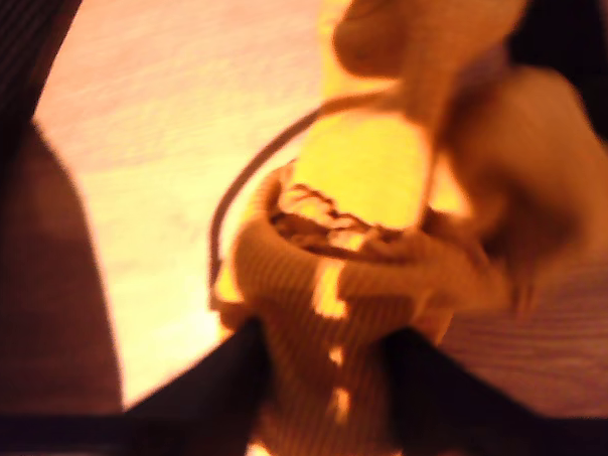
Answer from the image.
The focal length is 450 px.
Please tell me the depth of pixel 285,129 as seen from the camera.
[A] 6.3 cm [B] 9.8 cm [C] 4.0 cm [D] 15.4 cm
[D]
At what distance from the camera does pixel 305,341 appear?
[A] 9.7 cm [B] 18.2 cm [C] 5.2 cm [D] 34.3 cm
[A]
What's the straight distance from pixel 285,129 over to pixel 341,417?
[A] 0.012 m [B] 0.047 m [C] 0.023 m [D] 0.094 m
[D]
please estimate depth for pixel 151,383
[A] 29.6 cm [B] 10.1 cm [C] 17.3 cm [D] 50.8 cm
[C]
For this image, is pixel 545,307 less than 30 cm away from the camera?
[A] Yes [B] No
[A]
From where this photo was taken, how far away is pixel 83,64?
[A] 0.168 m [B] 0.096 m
[A]
